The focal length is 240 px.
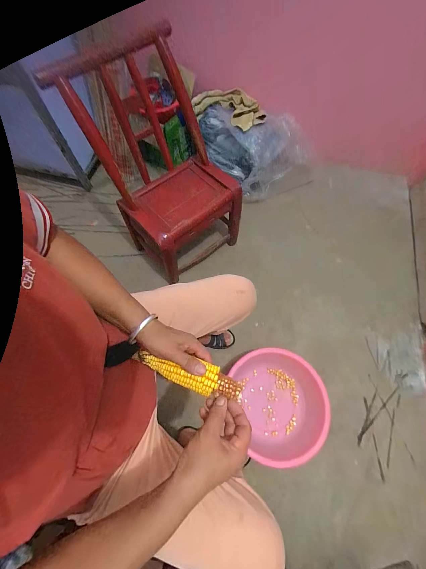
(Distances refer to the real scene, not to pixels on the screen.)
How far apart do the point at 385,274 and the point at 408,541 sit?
0.946 meters

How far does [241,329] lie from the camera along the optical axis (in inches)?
36.82

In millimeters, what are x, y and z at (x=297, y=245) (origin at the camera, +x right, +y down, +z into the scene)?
(421, -193, 1178)

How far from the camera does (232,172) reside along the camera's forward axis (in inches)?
43.92

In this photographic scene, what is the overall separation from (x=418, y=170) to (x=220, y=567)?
189.8 centimetres

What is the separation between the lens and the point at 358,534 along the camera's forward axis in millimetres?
701

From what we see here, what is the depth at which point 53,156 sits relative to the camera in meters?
0.985

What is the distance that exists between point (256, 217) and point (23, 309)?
1062 mm

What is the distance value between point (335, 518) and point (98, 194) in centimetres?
152.7

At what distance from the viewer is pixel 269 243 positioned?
116.4 cm

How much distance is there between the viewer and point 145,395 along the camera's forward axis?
0.437 metres

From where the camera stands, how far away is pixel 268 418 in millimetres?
814

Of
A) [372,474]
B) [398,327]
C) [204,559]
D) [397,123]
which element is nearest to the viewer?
[204,559]

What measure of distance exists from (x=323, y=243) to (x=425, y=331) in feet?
1.802

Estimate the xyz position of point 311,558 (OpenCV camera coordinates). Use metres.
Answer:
(0.286, 0.796, 0.686)

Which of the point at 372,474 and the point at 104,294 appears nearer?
the point at 104,294

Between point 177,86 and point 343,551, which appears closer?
point 177,86

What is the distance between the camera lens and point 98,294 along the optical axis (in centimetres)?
36.3

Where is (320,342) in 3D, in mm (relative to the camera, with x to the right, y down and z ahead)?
(439, 237, 962)

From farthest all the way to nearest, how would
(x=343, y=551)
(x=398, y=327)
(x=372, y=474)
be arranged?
1. (x=398, y=327)
2. (x=372, y=474)
3. (x=343, y=551)

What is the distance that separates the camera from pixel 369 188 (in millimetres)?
1298

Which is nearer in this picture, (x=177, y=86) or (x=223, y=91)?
(x=177, y=86)

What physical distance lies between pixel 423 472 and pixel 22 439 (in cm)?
112.7
